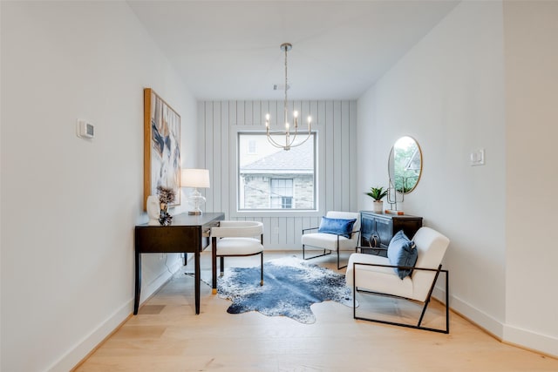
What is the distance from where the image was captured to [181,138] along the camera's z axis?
406 cm

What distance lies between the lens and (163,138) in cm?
321

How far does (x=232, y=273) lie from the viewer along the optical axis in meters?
3.69

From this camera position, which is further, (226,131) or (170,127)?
(226,131)

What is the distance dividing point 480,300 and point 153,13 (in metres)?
3.66

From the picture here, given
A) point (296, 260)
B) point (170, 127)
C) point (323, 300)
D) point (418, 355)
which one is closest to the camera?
point (418, 355)

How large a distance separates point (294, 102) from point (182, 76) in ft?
6.41

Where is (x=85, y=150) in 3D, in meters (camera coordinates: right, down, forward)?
(-1.26, -0.23, 1.88)

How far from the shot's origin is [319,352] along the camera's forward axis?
1957 millimetres

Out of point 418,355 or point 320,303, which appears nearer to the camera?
point 418,355

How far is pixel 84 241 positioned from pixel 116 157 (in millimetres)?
710

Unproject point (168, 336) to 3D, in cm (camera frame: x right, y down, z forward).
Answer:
(-83, 113, 217)

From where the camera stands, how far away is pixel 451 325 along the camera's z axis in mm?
2332

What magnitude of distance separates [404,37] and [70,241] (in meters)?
3.44

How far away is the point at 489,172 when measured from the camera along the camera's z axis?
2.18 m

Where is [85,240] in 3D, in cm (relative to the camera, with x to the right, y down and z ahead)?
(-126, 36, 189)

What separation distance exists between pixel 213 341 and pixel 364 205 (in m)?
3.33

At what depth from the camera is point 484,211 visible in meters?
2.23

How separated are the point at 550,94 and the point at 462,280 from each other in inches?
61.5

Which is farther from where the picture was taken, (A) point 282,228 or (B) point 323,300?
(A) point 282,228

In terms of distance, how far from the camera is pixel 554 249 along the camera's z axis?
1960mm

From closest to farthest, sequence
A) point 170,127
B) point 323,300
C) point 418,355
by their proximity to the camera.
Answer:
1. point 418,355
2. point 323,300
3. point 170,127

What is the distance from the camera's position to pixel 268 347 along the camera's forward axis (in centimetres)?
203
